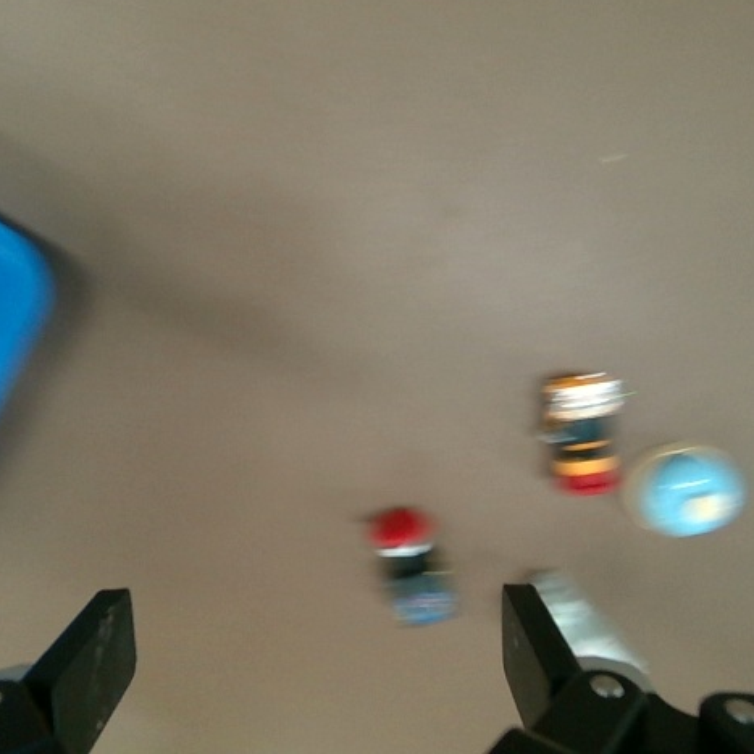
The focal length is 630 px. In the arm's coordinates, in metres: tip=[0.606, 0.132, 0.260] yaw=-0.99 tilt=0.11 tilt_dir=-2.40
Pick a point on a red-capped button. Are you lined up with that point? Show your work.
Red-capped button: at (407, 559)
Going straight down, the gripper lands at: (331, 368)
Error right in the image ≈ 0.050 m
Error up in the image ≈ -0.136 m
Image right, in the arm's axes = (cos(yaw), sin(yaw)) = (cos(-0.99), sin(-0.99)) = (0.549, -0.836)
Image up, in the arm's axes = (-sin(yaw), cos(yaw)) = (0.836, 0.549)
Move = error right × image right + error up × image up = 0.050 × (0.549, -0.836) + (-0.136) × (0.836, 0.549) = (-0.086, -0.116) m
New position = tip + move = (0.606, 0.132) + (-0.086, -0.116) = (0.520, 0.016) m
Distance to move = √((-0.086)² + (-0.116)²) = 0.144 m
Lined up (within 0.02 m)? 0.144 ≥ 0.02, so no
